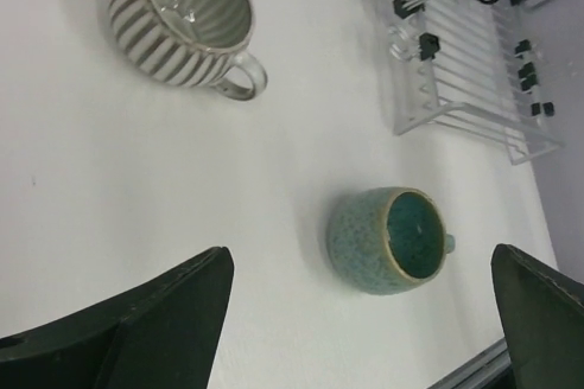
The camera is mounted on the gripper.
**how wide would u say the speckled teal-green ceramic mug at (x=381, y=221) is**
120 mm.

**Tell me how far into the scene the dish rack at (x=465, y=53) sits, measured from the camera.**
744 mm.

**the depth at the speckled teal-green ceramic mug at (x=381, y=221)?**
412 mm.

